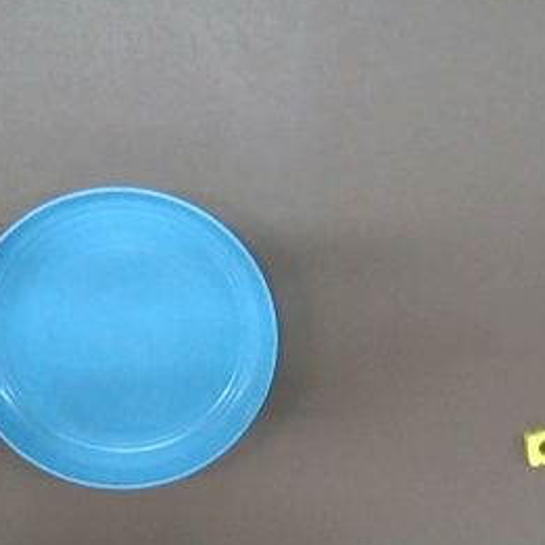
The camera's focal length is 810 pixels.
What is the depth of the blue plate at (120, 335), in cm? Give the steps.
Physical size ~ 19.6 cm
Edges: (119, 188), (119, 487)
Size in the image = 487 - 188 = 299 px
Distance from the camera = focal length * physical size / size in the image = 810 * 19.6 / 299 = 53.1 cm
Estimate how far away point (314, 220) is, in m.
0.528
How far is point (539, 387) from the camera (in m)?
0.564
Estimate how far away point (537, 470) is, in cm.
57.8
